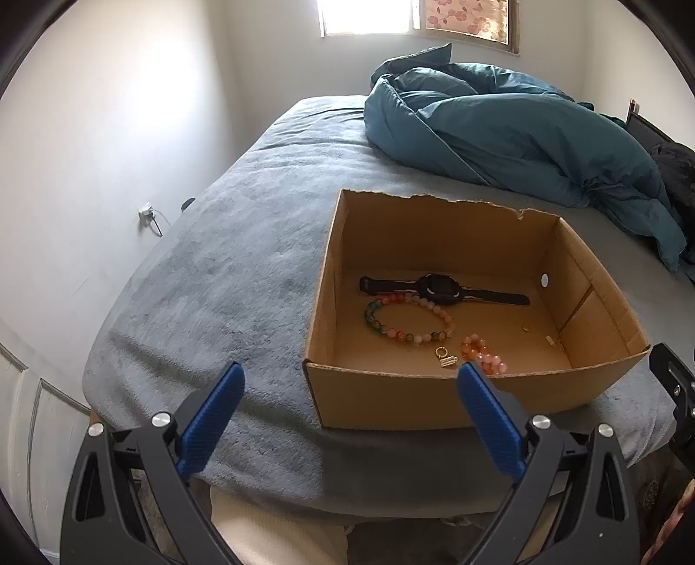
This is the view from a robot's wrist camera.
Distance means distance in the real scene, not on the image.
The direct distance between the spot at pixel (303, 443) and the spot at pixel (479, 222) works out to 30.8 cm.
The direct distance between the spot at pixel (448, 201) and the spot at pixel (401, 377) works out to 22.8 cm.
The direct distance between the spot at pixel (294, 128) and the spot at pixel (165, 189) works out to 83.1 cm.
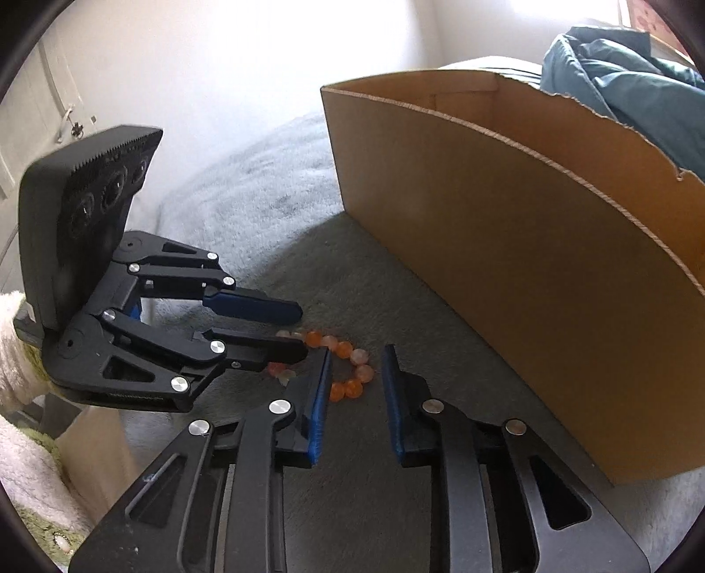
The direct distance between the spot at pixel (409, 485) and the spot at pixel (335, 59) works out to 158.2 cm.
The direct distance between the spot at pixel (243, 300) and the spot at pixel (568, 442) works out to 20.1 cm.
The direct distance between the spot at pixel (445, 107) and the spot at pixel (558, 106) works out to 12.4 cm.
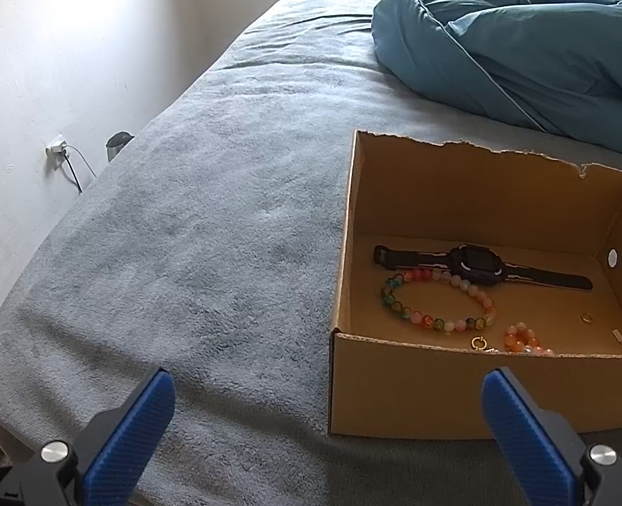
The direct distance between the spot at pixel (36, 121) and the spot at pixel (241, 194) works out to 106.2 cm.
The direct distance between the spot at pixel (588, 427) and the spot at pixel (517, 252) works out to 20.3 cm.
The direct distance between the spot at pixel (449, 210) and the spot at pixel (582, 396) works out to 22.1 cm.
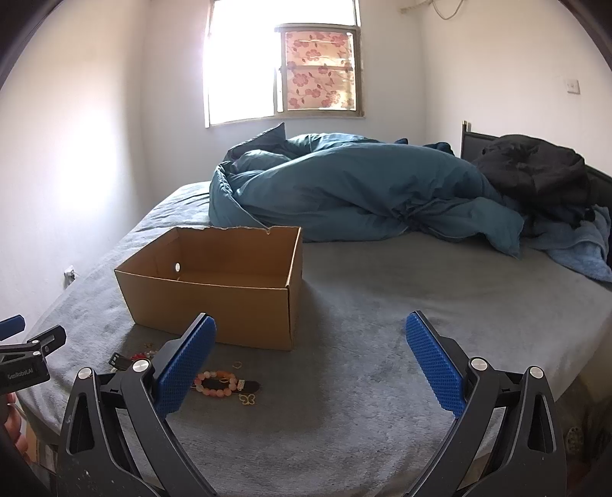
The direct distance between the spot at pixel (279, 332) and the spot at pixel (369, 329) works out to 14.6 cm.
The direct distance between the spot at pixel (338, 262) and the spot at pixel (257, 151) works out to 58.9 cm.
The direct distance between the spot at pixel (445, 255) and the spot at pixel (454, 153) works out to 148.1 cm.
